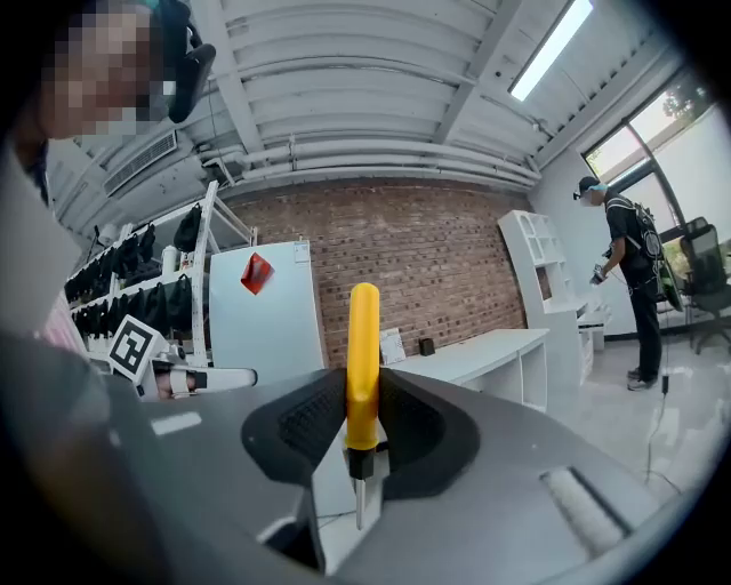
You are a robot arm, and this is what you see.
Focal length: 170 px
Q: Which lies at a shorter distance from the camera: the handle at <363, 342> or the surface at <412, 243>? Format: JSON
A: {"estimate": "handle at <363, 342>"}
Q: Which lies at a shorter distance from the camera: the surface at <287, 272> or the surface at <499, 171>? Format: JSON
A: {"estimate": "surface at <287, 272>"}
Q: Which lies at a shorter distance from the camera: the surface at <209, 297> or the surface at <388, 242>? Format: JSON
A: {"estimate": "surface at <209, 297>"}
